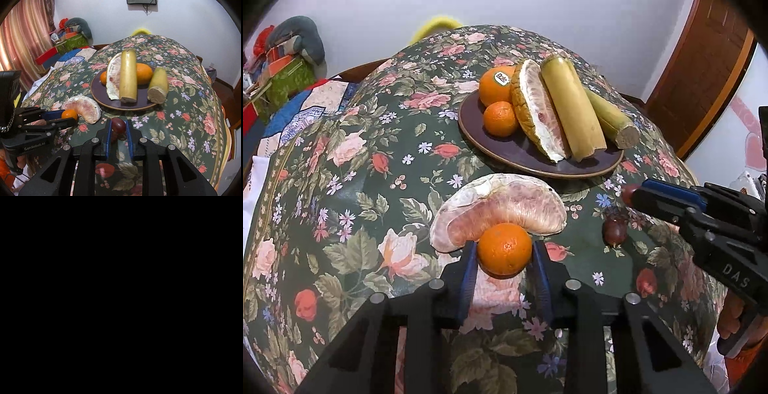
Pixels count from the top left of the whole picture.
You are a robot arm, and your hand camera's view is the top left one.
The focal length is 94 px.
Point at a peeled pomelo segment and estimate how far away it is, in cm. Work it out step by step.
Position in the image: (86, 107)
Endpoints: (79, 115), (89, 97)
Span in the image = sqrt((89 - 79)**2 + (115 - 97)**2) = 21 px
True span ~ 4.3 cm
Distance from the camera = focal length * true span / span in the image = 94 * 4.3 / 21 = 19.2 cm
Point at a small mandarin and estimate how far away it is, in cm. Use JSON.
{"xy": [69, 114], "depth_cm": 16.4}
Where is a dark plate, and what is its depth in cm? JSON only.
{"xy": [98, 90], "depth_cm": 21.7}
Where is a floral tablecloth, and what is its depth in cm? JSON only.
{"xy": [188, 105], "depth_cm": 17.0}
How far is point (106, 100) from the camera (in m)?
0.194
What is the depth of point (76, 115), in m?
0.175
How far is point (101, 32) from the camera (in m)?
1.253
